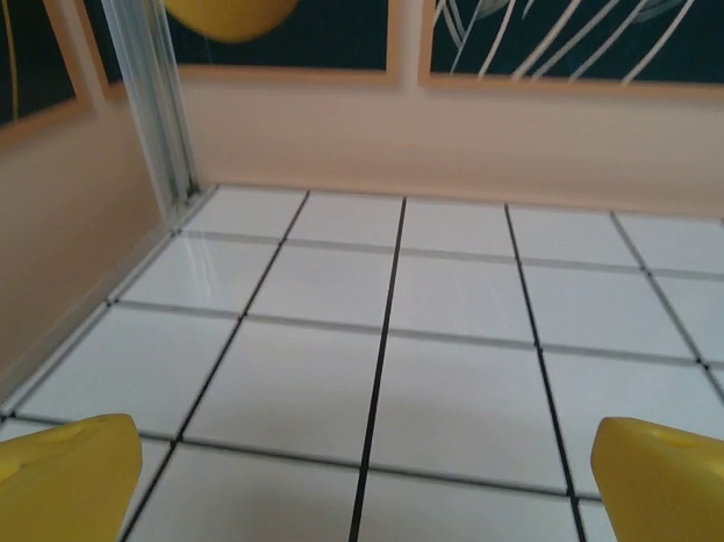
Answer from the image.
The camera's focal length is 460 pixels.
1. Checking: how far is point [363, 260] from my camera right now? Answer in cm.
37.8 cm
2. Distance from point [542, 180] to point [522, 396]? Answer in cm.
28.2 cm
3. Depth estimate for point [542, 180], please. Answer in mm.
473 mm
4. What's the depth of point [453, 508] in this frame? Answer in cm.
21.1 cm
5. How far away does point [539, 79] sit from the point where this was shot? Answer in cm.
42.4 cm
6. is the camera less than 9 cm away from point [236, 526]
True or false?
false
